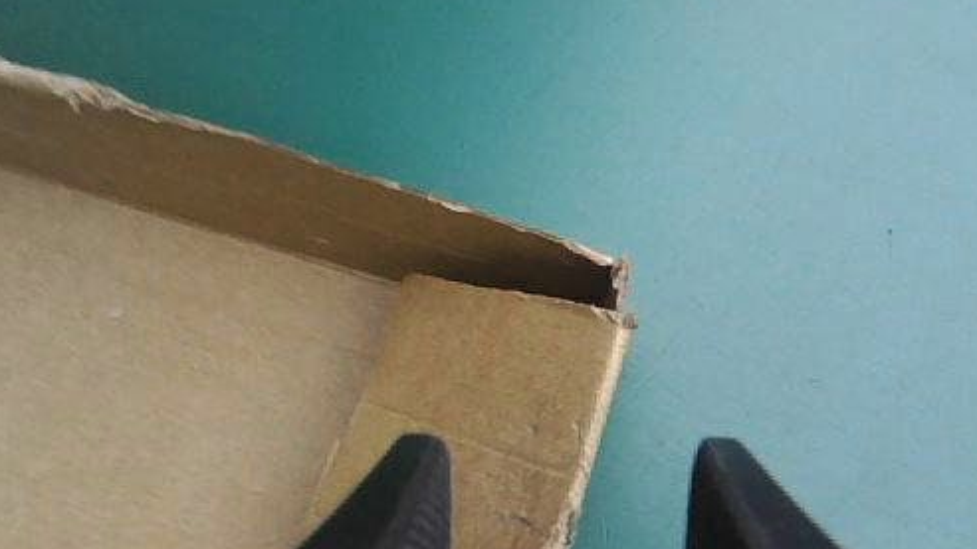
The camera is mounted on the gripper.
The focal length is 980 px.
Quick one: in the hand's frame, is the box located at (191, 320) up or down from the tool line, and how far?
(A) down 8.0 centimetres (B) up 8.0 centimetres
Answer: A
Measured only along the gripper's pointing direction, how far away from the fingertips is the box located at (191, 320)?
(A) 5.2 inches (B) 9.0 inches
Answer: B
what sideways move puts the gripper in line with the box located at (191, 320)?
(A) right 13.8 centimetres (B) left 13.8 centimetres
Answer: B
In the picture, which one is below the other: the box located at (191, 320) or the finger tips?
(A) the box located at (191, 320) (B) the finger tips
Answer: B
